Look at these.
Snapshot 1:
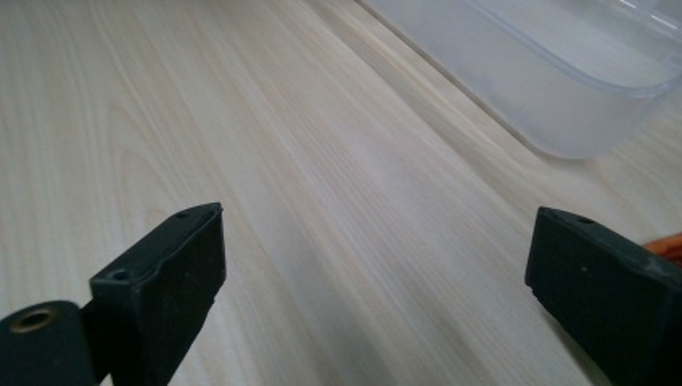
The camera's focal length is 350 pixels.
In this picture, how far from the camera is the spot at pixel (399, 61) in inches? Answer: 8.1 in
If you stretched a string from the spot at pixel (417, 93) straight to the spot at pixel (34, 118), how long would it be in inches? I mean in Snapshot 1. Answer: 8.8 in
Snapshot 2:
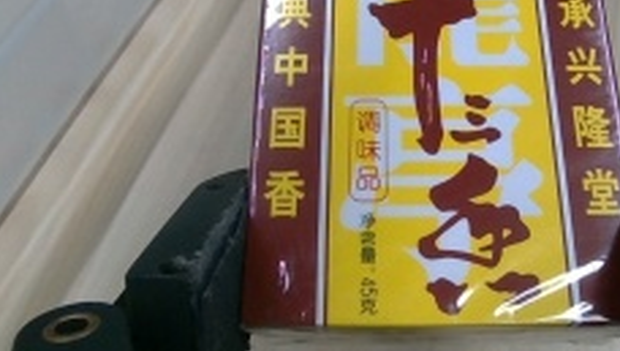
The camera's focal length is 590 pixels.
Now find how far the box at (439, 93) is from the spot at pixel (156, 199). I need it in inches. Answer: 5.0 in
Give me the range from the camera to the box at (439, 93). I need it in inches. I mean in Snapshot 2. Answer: 3.2 in
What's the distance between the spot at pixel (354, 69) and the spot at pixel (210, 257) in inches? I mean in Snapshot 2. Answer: 1.4 in
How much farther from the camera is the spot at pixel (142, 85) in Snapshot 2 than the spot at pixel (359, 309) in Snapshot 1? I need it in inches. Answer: 3.1 in
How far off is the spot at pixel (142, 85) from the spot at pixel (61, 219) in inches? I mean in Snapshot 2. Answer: 2.1 in
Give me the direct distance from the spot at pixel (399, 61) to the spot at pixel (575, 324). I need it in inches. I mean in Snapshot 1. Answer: 6.6 in
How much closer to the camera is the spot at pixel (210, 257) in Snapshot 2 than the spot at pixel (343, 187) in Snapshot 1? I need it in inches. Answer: 3.8 in
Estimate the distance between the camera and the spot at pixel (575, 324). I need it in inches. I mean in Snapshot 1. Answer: 3.1 in
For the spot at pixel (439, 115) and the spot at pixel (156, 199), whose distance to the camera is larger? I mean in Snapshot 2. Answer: the spot at pixel (156, 199)
